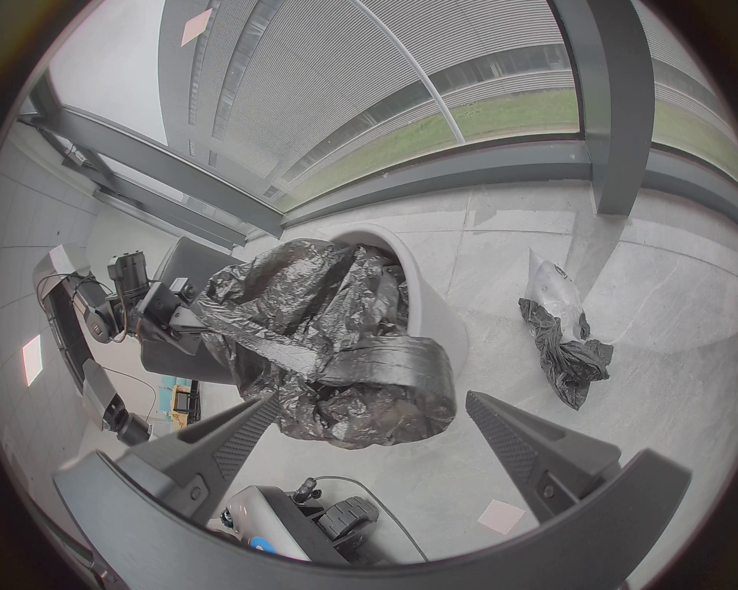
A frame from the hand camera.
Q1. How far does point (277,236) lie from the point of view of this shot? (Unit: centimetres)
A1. Around 119.9 cm.

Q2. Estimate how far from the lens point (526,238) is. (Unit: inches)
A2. I'd estimate 11.1 in.

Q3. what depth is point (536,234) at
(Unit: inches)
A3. Around 10.6 in.

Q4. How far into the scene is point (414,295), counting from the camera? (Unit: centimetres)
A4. It's about 13.7 cm away.

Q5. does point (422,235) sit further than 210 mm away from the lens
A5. Yes.

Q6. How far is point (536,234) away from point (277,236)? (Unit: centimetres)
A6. About 130.5 cm, straight-line.

